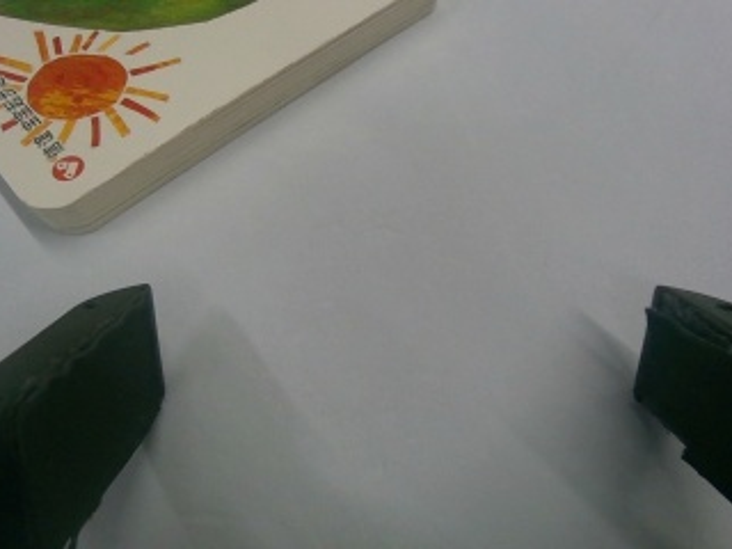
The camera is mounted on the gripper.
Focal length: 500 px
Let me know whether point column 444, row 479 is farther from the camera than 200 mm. No.
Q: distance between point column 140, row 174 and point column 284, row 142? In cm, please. 3.5 cm.
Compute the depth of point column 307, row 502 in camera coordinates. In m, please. 0.087 m.
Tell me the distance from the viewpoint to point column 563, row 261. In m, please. 0.111 m.
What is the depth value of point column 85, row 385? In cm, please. 6.0 cm.
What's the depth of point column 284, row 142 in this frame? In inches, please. 4.9 in.
